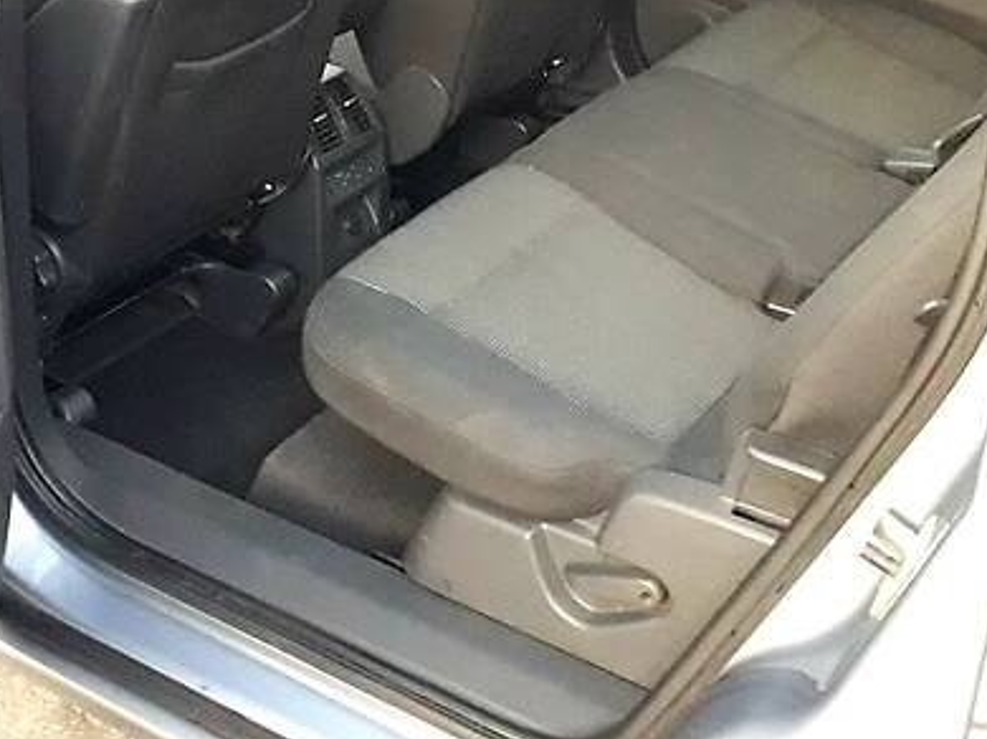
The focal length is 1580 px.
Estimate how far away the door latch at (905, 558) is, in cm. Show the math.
Edges: (934, 514), (868, 615)
Physical span ≈ 8.0 cm
Span in the image = √((934 − 868)² + (615 − 514)²) = 121 px
Distance from the camera = focal length × physical span ÷ span in the image = 1580 × 8.0 ÷ 121 = 104.5 cm
